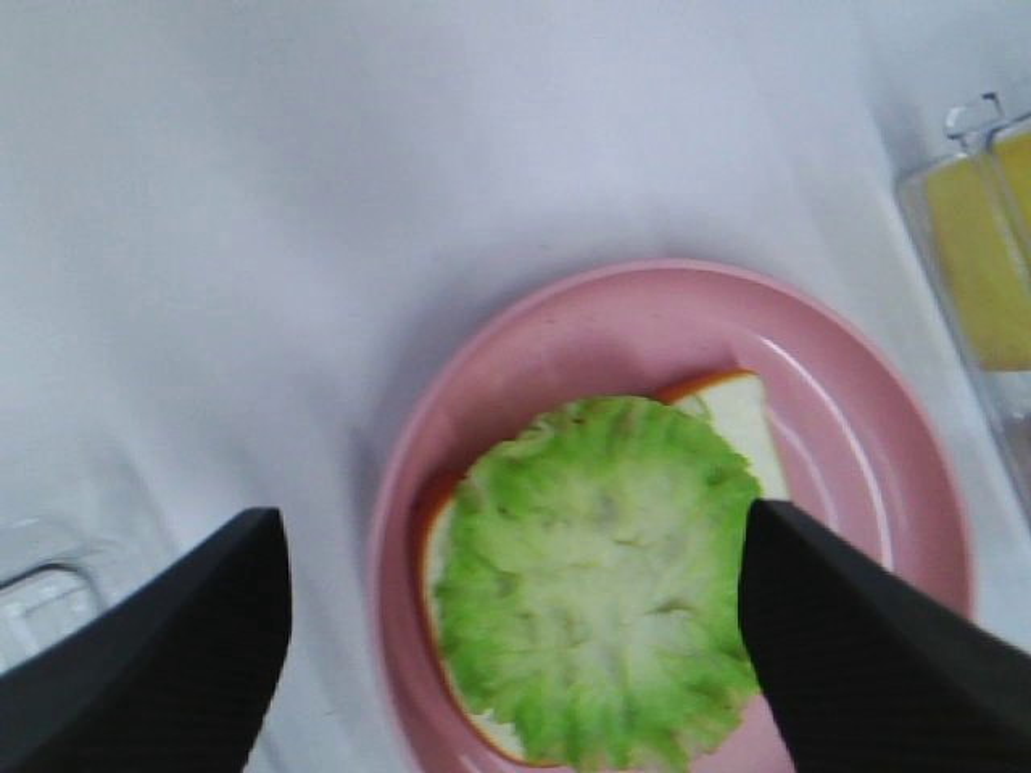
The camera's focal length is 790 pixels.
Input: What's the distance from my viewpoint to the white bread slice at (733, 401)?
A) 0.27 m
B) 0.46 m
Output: A) 0.27 m
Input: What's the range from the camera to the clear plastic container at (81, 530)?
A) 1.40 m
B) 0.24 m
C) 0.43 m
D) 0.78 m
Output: B) 0.24 m
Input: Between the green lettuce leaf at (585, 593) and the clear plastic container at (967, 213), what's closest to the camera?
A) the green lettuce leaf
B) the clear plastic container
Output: A) the green lettuce leaf
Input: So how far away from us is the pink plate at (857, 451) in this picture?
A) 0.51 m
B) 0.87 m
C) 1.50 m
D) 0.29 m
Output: D) 0.29 m
